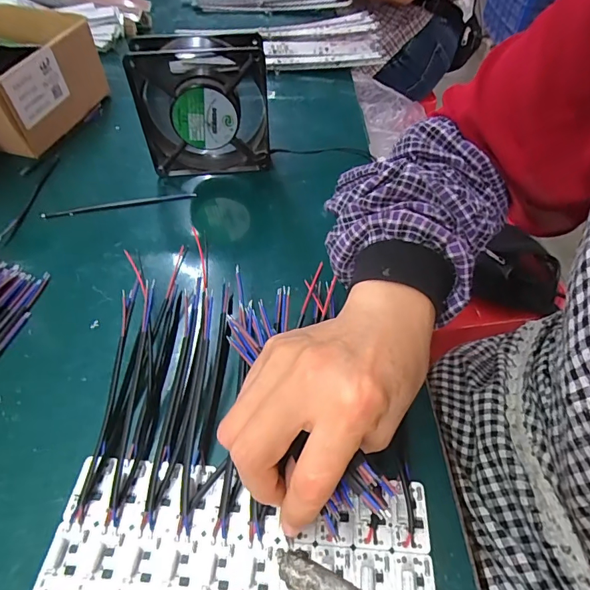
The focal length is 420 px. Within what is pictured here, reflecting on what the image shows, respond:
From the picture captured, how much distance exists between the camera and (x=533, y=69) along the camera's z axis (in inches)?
10.40

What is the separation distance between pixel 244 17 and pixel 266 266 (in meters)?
0.650

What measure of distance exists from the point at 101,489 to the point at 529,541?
10.74 inches

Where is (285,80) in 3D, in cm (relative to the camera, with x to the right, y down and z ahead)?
(-1.4, -30.5, 59.0)

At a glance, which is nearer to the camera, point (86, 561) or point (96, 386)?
point (86, 561)

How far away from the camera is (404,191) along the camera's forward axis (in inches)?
10.76

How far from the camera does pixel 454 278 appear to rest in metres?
0.272

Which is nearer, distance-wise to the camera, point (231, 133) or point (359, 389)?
point (359, 389)

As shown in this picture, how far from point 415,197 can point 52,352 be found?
0.278 metres

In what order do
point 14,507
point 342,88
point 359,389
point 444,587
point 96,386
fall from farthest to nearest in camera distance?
point 342,88, point 96,386, point 14,507, point 444,587, point 359,389

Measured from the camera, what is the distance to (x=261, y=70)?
1.209 feet

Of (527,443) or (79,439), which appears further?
(527,443)

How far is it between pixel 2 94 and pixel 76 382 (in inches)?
11.87

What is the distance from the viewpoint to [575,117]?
0.831ft

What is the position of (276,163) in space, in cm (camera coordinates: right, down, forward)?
(-1.9, -14.0, 44.0)

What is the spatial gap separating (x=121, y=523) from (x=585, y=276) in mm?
273

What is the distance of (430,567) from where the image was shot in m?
0.210

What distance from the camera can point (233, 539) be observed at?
22.1 cm

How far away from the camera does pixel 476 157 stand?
0.992 feet

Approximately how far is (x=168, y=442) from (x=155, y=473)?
1.9cm

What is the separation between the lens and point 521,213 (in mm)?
331

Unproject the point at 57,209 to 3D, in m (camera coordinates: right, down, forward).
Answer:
(-0.228, -0.082, 0.398)

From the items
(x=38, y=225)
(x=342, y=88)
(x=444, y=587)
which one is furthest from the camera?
(x=342, y=88)
